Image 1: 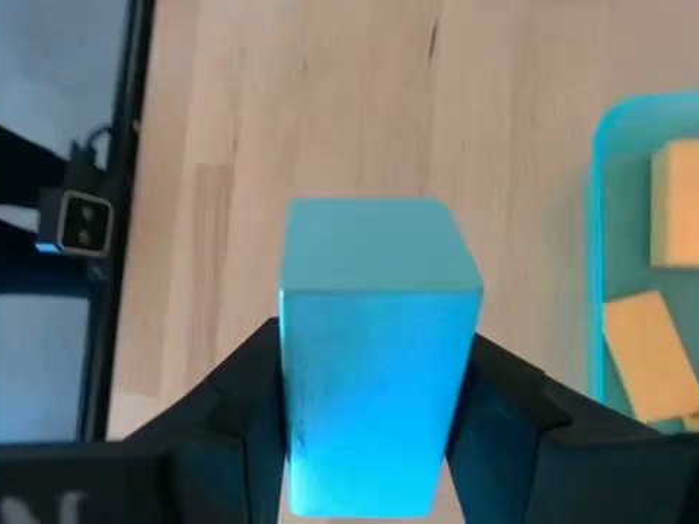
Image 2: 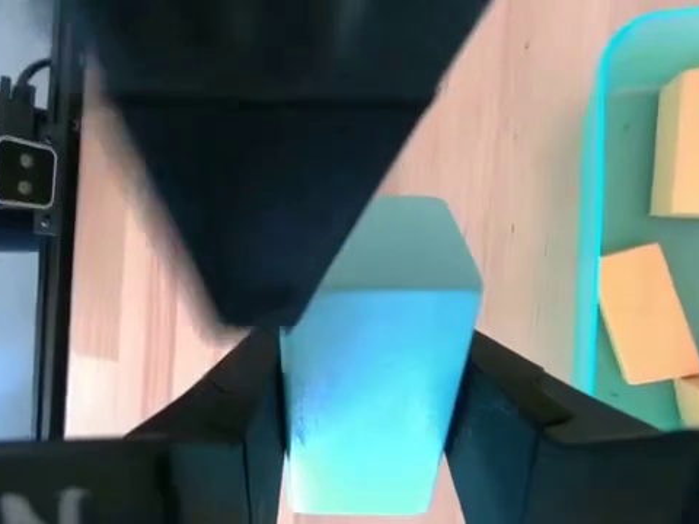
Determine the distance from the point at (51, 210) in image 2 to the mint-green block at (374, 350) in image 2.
~32.5 centimeters
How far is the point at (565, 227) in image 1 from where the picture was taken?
~28.3 centimeters
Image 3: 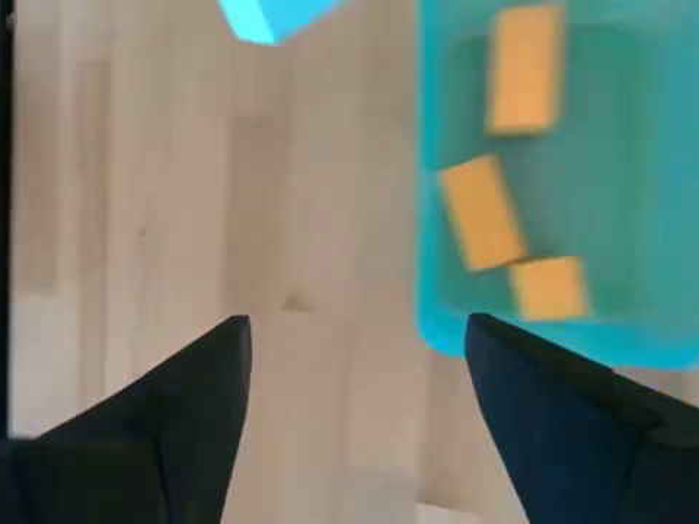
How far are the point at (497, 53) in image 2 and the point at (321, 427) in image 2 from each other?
~23.8 centimeters
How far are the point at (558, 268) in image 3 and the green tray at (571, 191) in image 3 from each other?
~5.4 centimeters
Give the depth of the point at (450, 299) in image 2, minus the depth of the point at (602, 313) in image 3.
-20.9 centimeters
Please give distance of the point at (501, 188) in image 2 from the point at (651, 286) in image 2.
~8.2 centimeters
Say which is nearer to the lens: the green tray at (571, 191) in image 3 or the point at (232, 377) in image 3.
The point at (232, 377) in image 3
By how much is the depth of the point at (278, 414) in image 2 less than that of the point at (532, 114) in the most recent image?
17.0 centimeters
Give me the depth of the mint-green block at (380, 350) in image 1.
~7.8 centimeters
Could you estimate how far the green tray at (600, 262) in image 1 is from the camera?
~22.4 centimeters
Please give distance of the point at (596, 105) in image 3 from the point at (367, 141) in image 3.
~12.9 centimeters
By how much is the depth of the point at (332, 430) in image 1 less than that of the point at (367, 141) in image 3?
21.1 centimeters
